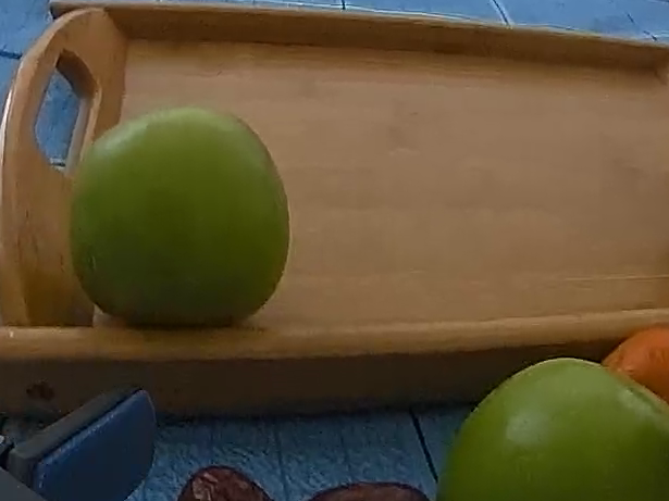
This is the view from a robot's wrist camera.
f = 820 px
Pushing the green apple at column 180, row 215 to the wooden tray at column 426, row 116 moves it, in depth from the camera, farther
For the green apple at column 180, row 215 versus the wooden tray at column 426, row 116 in the camera frame, the vertical direction is down.
To reach the wooden tray at column 426, row 116, the green apple at column 180, row 215 would have to move horizontally in the image, toward the right.
